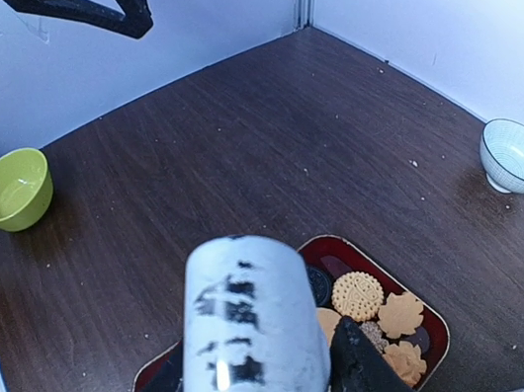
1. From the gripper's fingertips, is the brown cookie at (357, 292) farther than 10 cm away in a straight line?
Yes
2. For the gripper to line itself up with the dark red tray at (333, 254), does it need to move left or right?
right
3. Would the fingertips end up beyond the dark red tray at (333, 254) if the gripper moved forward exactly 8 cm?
No
